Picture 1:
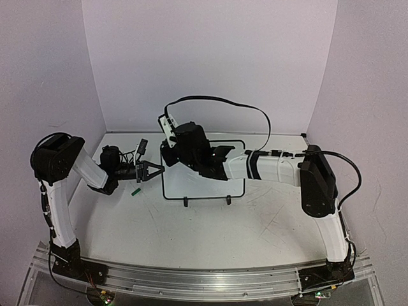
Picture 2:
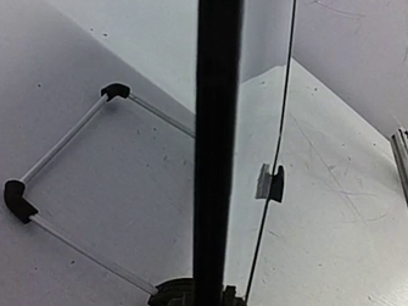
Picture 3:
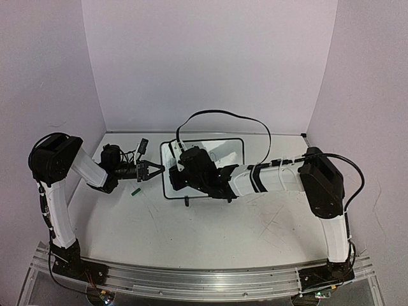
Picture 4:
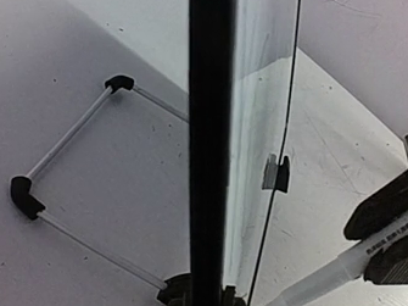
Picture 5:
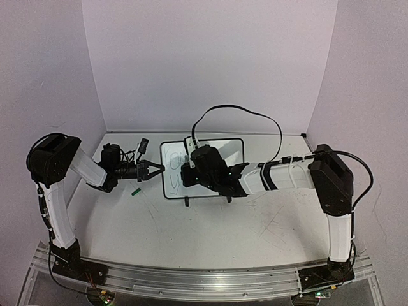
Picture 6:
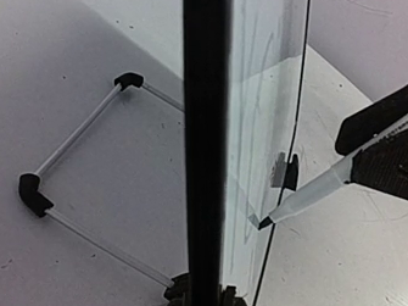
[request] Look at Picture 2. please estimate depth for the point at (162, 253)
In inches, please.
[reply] approx. 10.2 in
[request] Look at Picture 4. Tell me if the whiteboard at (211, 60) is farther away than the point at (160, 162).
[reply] no
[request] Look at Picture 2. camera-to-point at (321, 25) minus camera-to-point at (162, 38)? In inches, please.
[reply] approx. 10.1 in
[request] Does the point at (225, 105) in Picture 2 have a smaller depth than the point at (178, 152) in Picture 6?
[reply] yes
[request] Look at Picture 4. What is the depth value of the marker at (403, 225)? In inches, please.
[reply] approx. 4.5 in
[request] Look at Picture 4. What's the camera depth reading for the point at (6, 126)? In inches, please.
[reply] approx. 9.5 in
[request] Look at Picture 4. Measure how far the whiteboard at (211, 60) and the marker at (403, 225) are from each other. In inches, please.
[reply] approx. 3.5 in
